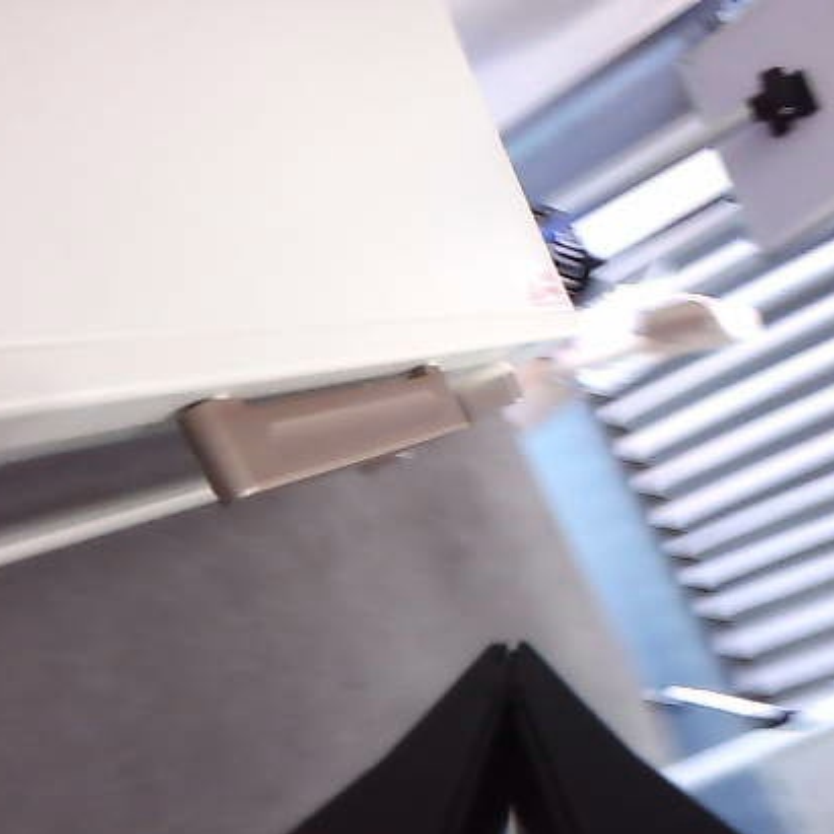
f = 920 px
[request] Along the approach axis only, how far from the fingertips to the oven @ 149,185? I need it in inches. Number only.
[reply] 5.4
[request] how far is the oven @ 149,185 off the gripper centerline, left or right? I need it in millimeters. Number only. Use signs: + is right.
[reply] -90
